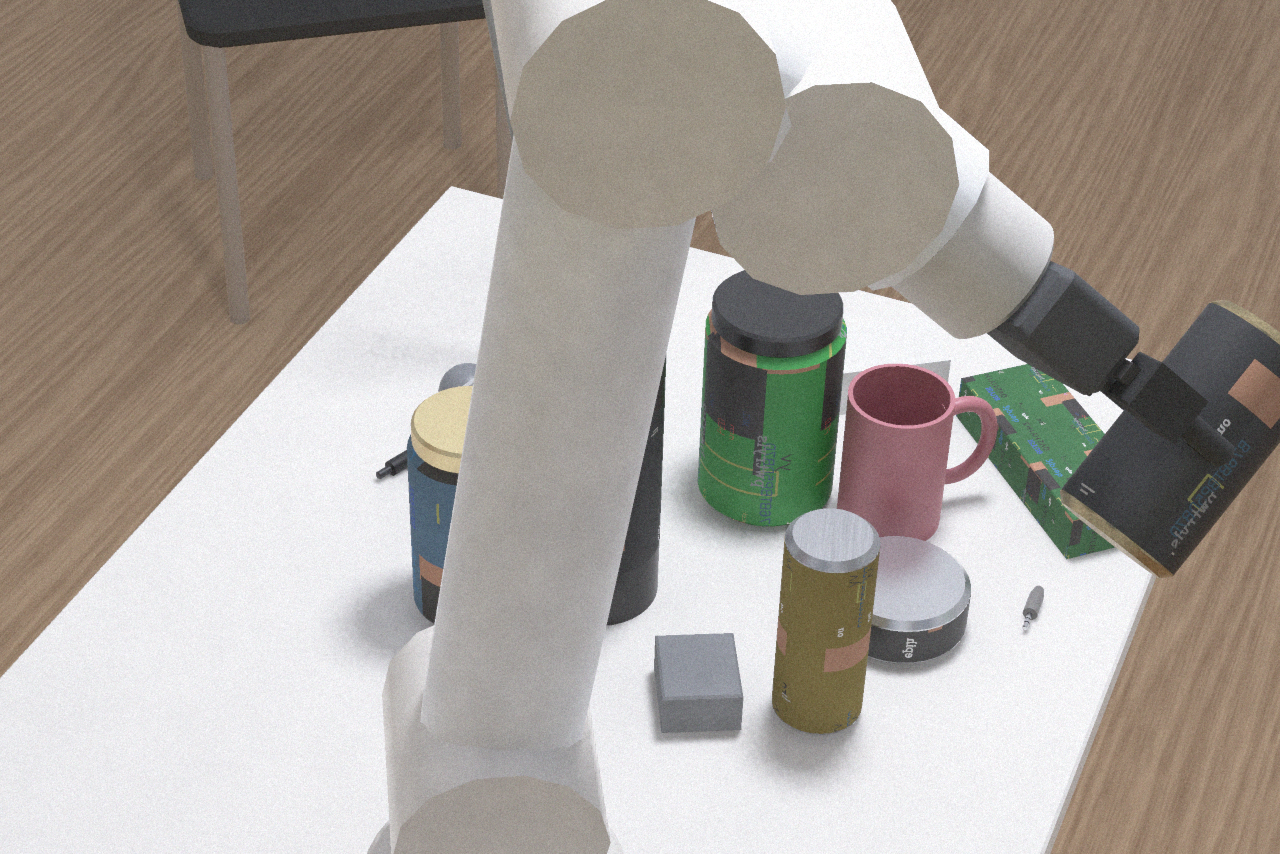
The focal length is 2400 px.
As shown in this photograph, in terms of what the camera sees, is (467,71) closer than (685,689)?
No

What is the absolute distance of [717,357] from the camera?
1469mm

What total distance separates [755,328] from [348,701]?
330 millimetres

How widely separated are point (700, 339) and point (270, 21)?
1.50 meters

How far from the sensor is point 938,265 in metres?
1.05

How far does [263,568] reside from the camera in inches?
58.76

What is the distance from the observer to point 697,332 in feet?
5.58

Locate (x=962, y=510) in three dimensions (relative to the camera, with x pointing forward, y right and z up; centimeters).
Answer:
(155.3, 20.9, -5.4)

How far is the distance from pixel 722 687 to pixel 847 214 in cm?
43.7

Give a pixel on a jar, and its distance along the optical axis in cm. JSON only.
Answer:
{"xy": [770, 401], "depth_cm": 146.6}

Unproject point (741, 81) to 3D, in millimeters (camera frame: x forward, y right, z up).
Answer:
(914, 39, 132)

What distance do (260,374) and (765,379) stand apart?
185.3 centimetres

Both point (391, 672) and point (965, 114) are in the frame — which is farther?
point (965, 114)

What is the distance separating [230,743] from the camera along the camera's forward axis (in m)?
1.37

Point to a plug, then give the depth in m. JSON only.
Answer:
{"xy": [1033, 605], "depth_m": 1.469}

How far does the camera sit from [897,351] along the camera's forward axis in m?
1.63

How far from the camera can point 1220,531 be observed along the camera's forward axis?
3004 mm

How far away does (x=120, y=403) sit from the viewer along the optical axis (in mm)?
3156

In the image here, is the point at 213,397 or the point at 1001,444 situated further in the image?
the point at 213,397
